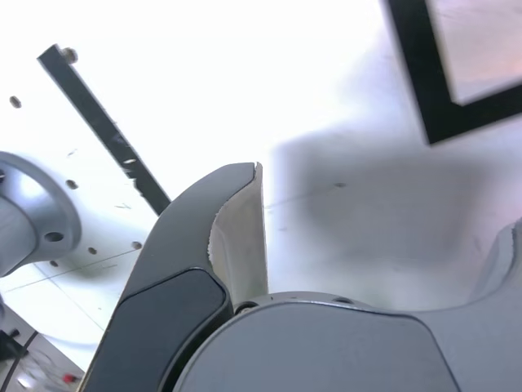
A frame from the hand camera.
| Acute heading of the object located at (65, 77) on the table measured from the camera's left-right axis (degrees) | 60 |
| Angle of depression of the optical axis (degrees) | 56 |
